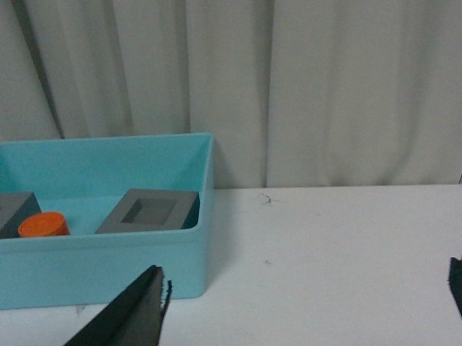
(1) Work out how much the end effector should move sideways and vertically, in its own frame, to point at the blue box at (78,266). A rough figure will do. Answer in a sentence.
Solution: Aligning the claw with the blue box at (78,266) in the gripper frame takes 20 cm left and 20 cm down.
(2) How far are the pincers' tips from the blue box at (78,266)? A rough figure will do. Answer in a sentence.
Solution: From the end effector fingertips to the blue box at (78,266) it is 35 cm.
